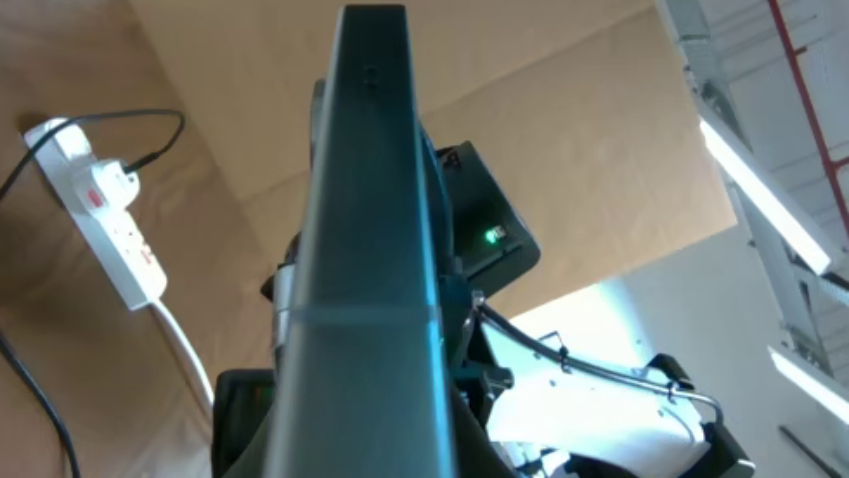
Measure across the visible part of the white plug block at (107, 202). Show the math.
Actual size ≈ 19.0 cm
Endpoints: (62, 129), (162, 289)
Size in the image = √((162 - 62)² + (289 - 129)²) = 189 px
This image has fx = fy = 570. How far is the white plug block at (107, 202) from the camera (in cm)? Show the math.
Depth = focal length × actual size / size in the image = 570 × 19.0 / 189 = 57.3 cm
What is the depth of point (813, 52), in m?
2.75
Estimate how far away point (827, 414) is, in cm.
363.9
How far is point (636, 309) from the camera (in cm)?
354.6
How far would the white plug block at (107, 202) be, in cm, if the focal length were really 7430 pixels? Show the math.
Depth = focal length × actual size / size in the image = 7430 × 19.0 / 189 = 746.9 cm
